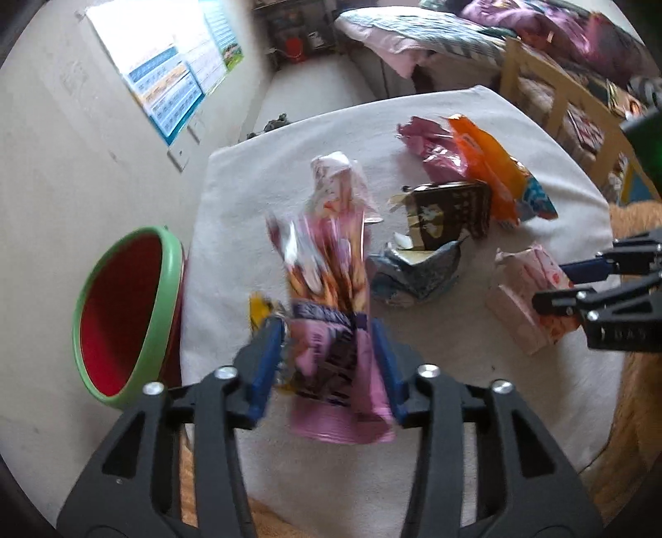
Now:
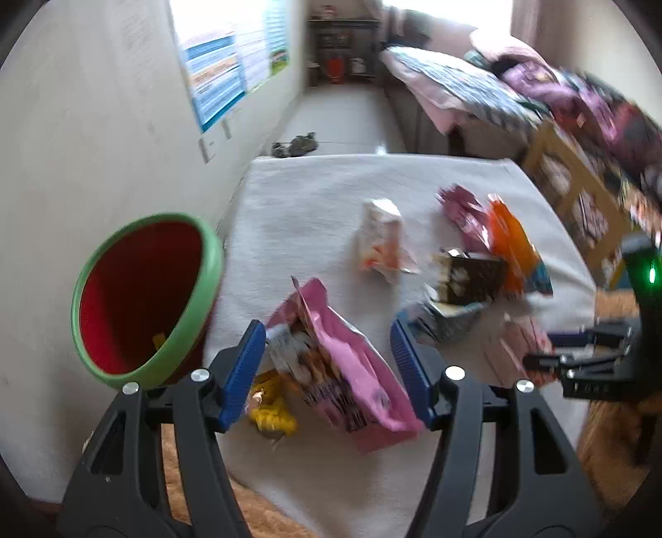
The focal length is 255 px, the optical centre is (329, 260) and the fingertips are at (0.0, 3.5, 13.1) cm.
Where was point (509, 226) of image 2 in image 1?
[480, 143]
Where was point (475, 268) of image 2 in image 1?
[448, 200]
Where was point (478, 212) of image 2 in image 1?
[446, 139]
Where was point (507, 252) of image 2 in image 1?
[486, 174]
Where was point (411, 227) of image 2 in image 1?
[370, 175]
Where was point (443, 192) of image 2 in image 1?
[402, 128]
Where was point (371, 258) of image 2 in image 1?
[324, 217]
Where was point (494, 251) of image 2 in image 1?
[471, 177]
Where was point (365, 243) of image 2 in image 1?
[318, 204]
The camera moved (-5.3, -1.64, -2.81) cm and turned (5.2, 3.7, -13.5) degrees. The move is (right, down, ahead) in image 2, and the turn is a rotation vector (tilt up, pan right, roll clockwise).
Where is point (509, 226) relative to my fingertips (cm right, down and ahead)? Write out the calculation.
In image 1: (480, 143)
Lens distortion: too large to triangulate
Depth by eye ≈ 21.1 cm
Right of the camera ≈ 18.4 cm
Down from the camera ≈ -3.4 cm
Offset = (right, down, depth) - fingertips = (18.4, -3.4, 21.1) - (0.0, 3.5, 13.1) = (18.4, -6.9, 8.0) cm
Is that point where the fingertips would close? no
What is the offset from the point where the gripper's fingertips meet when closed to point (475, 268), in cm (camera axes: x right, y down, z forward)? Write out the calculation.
In image 1: (448, 200)
Lens distortion: too large to triangulate
Depth by eye ≈ 21.6 cm
Right of the camera ≈ 14.0 cm
Down from the camera ≈ 0.8 cm
Offset = (right, down, depth) - fingertips = (14.0, 0.8, 21.6) - (0.0, 3.5, 13.1) = (14.0, -2.7, 8.5) cm
Is that point where the fingertips would close? no
